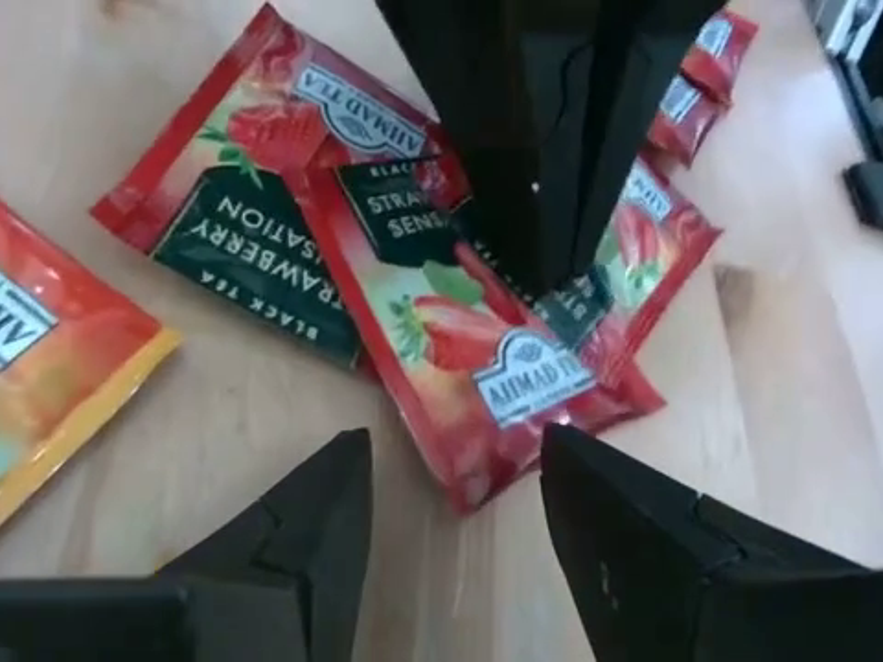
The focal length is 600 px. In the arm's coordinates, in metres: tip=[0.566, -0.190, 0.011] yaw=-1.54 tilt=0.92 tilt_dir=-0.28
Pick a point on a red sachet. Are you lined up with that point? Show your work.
Red sachet: pixel (510, 368)
Where the gripper would land if lowered straight down: (449, 442)
Gap right in the image: about 0.015 m
Gap up in the image: about 0.017 m
Image right, in the arm's axes = (cos(yaw), sin(yaw)) = (cos(-1.54), sin(-1.54)) = (0.031, -1.000)
Image up, in the arm's axes = (-sin(yaw), cos(yaw)) = (1.000, 0.031)
Move = gap right * image right + gap up * image up = 0.015 * (0.031, -1.000) + 0.017 * (1.000, 0.031) = (0.017, -0.014) m
Goal = tip + move = (0.566, -0.190) + (0.017, -0.014) = (0.583, -0.204) m
Length of the move = sqrt(0.017^2 + (-0.014)^2) = 0.022 m
Lined up (within 0.02 m)? 0.022 >= 0.02, so no
